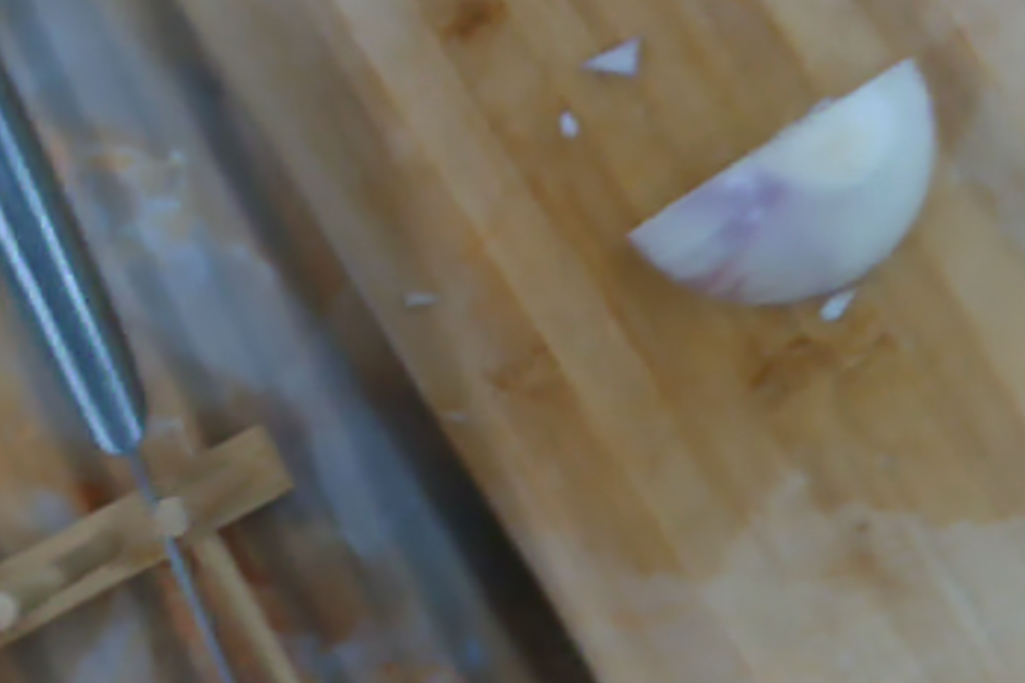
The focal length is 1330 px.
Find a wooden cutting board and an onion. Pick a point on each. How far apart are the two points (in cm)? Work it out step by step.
Wooden cutting board: pixel (914, 530), depth ≈ 37.2 cm
Onion: pixel (790, 226), depth ≈ 34.1 cm
Gap across the image ≈ 9.2 cm
Depth gap = 37.2 - 34.1 = 3.1 cm
Straight-line distance = √(gap across the image² + depth gap²) = √(9.2² + 3.1²) = 9.7 cm
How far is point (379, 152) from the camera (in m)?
0.381
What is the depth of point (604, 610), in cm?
37.7
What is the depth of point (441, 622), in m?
0.397
